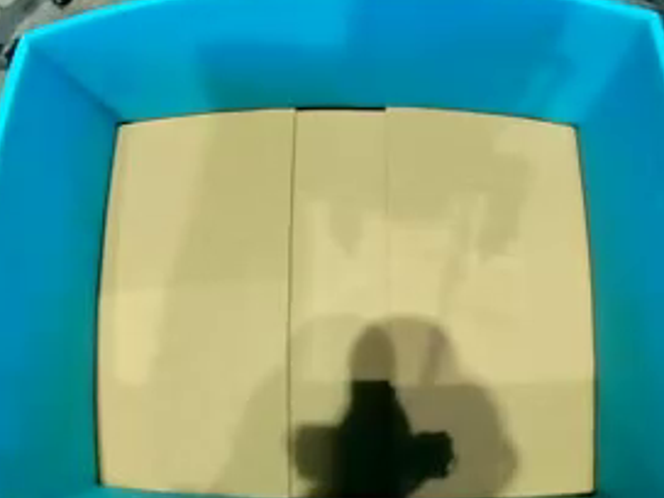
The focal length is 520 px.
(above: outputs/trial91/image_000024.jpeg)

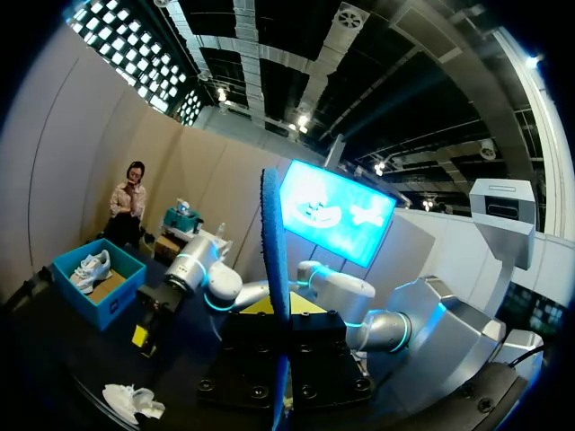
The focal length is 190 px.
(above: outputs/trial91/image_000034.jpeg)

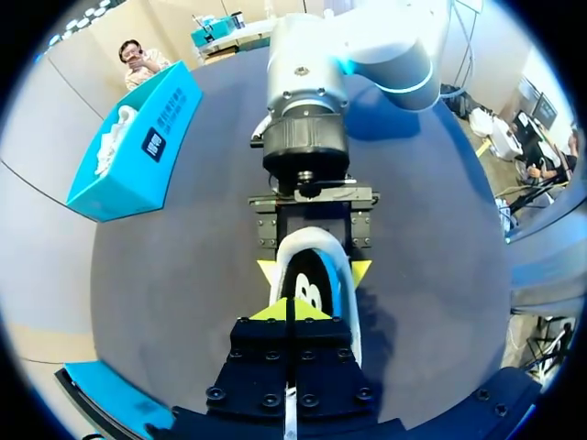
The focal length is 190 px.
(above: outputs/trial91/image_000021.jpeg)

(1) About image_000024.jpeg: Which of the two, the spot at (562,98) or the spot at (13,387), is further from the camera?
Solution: spot at (562,98)
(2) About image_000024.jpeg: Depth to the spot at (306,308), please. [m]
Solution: 0.342
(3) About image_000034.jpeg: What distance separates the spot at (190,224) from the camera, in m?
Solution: 1.788
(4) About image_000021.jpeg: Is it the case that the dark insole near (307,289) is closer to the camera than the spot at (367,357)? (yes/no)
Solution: yes
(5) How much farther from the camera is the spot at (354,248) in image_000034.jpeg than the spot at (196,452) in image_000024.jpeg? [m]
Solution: 1.227
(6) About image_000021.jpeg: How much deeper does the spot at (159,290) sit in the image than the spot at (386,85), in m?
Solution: 0.078
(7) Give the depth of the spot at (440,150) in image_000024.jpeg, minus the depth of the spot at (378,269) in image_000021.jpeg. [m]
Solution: 0.139
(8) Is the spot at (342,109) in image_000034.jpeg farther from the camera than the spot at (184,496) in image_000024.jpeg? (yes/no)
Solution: yes
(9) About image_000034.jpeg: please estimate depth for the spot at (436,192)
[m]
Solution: 6.039
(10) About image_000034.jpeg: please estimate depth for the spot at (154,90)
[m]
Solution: 3.775
